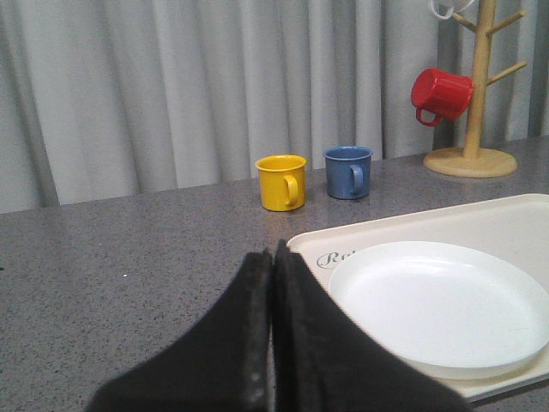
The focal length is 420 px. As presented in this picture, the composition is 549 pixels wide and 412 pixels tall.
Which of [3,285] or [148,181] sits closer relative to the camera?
[3,285]

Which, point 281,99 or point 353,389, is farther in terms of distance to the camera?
point 281,99

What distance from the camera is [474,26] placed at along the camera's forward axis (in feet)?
2.286

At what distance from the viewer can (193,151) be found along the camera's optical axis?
29.73 inches

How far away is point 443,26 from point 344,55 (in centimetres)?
20.7

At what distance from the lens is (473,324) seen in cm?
36.3

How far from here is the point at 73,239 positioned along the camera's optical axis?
1.950 ft

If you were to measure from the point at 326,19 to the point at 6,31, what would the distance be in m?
0.519

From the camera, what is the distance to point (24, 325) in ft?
1.360

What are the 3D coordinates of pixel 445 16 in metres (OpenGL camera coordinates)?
(0.260, 0.260, -0.649)

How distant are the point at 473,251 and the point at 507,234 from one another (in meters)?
0.111

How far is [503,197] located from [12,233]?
71.1 centimetres

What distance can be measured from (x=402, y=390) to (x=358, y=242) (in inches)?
18.45

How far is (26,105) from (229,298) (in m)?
0.742

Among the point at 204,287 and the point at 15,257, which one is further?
the point at 15,257

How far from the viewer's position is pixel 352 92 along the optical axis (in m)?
0.818

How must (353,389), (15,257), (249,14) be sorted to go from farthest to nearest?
(249,14) → (15,257) → (353,389)

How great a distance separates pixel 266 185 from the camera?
632 millimetres

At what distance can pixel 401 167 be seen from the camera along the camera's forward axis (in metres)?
0.794

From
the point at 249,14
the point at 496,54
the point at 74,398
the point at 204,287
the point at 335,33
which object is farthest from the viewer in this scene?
the point at 496,54

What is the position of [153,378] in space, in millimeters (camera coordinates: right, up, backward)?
(-17, -27, -60)

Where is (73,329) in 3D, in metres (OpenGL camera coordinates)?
(-0.192, -0.135, -0.404)

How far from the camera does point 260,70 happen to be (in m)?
0.744
